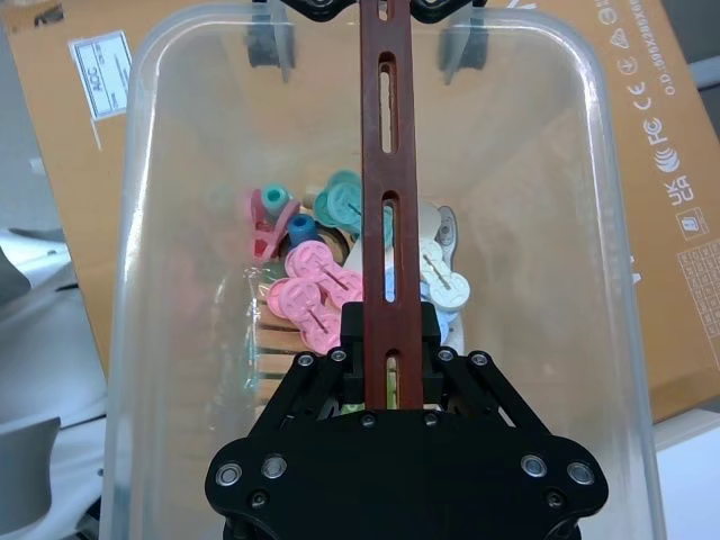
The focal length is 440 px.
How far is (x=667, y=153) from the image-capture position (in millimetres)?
457

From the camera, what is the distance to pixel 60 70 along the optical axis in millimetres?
422

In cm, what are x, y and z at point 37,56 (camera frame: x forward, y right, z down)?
(42.3, -30.9, -20.7)

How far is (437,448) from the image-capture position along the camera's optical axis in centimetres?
11.4

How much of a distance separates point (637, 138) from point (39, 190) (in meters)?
1.095

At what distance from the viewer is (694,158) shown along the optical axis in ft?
1.505

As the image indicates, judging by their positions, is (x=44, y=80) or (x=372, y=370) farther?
(x=44, y=80)

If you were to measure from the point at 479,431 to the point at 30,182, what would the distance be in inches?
44.70

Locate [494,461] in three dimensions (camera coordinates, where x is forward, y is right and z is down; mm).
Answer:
(110, 34, 48)

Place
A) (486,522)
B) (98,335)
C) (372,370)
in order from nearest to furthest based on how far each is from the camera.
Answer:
(486,522)
(372,370)
(98,335)

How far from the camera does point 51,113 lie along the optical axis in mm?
418

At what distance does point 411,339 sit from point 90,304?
372mm

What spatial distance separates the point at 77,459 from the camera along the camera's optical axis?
0.517m

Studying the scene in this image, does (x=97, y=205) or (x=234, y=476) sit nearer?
(x=234, y=476)

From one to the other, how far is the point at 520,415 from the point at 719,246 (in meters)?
0.456

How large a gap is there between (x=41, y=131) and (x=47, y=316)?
227mm

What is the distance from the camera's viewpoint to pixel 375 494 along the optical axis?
0.103m

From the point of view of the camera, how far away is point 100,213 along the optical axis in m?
0.413

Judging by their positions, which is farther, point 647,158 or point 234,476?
point 647,158

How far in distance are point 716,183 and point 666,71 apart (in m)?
0.131

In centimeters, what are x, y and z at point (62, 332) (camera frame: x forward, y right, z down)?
(52.6, -35.5, 7.4)

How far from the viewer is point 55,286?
525mm

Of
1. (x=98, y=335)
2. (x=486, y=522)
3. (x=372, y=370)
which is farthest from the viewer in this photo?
(x=98, y=335)
